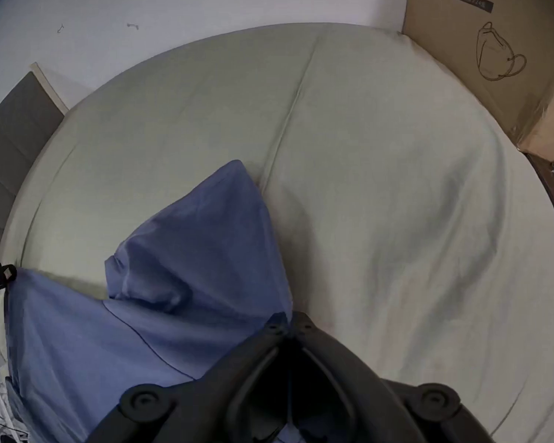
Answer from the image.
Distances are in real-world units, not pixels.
Euclidean distance the point at (392, 377) to the point at (319, 100) = 275 mm
farther target (the point at (392, 377), the point at (180, 250)) = The point at (180, 250)
distance from the point at (180, 250) to the point at (427, 106) = 332 mm
the point at (254, 225) depth = 145 mm
